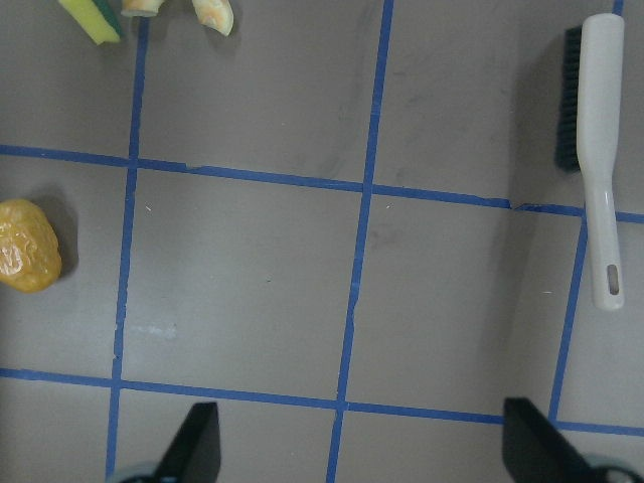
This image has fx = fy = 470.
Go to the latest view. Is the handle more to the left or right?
Right.
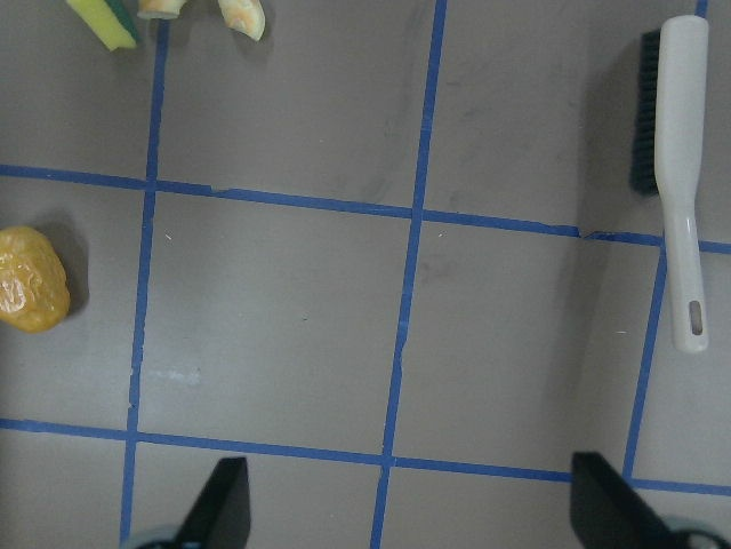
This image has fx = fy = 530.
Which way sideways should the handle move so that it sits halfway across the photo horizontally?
Left.
